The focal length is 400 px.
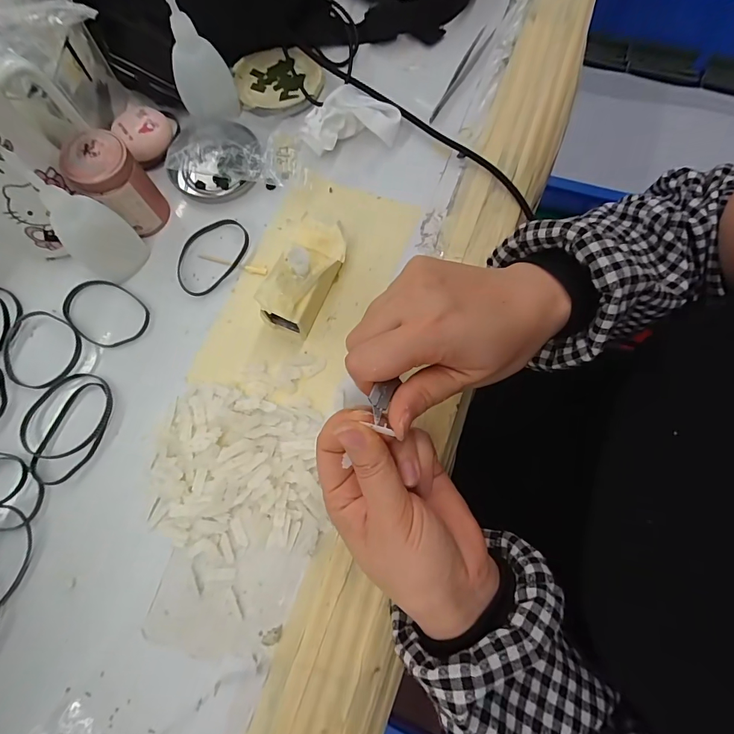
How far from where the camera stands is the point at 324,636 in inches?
9.58

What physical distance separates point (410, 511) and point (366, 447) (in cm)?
3.9

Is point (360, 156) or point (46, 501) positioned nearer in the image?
point (46, 501)

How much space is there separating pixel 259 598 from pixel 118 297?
0.803 feet

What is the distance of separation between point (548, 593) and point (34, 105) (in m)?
0.461

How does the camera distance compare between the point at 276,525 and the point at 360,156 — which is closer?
the point at 276,525

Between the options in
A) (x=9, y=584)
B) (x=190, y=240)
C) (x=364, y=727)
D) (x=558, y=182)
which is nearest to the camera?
(x=364, y=727)

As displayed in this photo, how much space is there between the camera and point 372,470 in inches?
7.64

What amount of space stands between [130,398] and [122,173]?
0.521 ft

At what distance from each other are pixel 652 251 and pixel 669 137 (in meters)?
0.451

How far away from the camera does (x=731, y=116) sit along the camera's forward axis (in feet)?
1.804

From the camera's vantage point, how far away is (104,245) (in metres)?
0.289

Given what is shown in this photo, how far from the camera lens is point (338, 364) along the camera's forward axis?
0.983ft

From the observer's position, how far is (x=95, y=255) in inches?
11.35

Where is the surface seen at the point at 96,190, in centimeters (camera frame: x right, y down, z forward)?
(-18.7, -12.2, 27.7)

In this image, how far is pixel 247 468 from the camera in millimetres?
267

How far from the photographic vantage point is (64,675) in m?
0.248

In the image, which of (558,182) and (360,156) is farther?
(558,182)

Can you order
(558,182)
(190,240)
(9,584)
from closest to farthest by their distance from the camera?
1. (9,584)
2. (190,240)
3. (558,182)

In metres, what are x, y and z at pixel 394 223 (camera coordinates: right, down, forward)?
(0.023, -0.118, 0.331)

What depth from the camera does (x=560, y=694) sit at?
0.208 meters

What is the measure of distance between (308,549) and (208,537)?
6.6 cm

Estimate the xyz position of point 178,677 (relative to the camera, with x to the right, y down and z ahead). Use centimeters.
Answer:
(-11.6, 19.1, 24.6)
